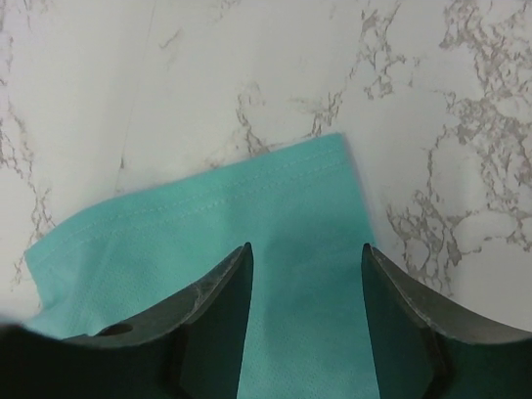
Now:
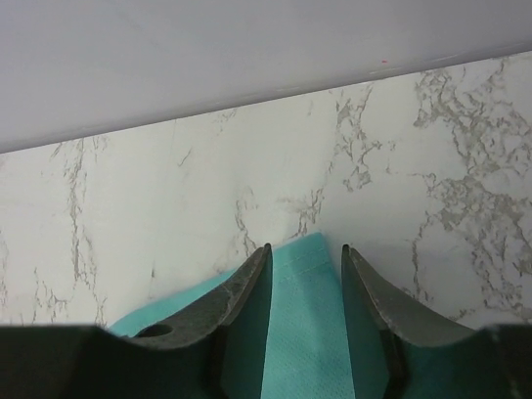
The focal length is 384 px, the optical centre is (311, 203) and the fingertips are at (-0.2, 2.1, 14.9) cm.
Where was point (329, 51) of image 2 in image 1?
out of view
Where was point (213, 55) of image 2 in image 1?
out of view
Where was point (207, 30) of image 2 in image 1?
out of view
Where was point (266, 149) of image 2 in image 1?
[278, 45]
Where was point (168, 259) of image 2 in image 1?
[144, 150]
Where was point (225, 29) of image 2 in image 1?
out of view
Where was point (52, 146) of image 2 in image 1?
out of view
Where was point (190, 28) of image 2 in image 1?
out of view
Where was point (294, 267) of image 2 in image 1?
[306, 166]
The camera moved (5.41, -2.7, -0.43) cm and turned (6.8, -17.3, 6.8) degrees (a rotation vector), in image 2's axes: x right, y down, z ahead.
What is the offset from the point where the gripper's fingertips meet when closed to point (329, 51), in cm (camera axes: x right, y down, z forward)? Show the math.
Match in image 1: out of view, so can't triangulate
Depth by eye ≈ 15.1 cm
Right of the camera = (x - centre x) * depth / focal length = (329 - 311) * 15.1 / 384 = 0.7 cm
Down from the camera = (y - centre y) * depth / focal length = (51 - 203) * 15.1 / 384 = -6.0 cm
From the fingertips = (right, down, depth) - fingertips = (0.7, -6.0, 15.1) - (-0.2, 2.1, 14.9) = (0.9, -8.1, 0.2) cm
Would the fingertips close on that exact spot? no
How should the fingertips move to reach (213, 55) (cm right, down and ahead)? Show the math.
Match in image 1: out of view, so can't triangulate
Depth by eye ≈ 16.2 cm
Right of the camera = (x - centre x) * depth / focal length = (213 - 311) * 16.2 / 384 = -4.1 cm
Down from the camera = (y - centre y) * depth / focal length = (55 - 203) * 16.2 / 384 = -6.2 cm
From the fingertips = (right, down, depth) - fingertips = (-4.1, -6.2, 16.2) - (-0.2, 2.1, 14.9) = (-3.9, -8.3, 1.3) cm
Would the fingertips close on that exact spot? no
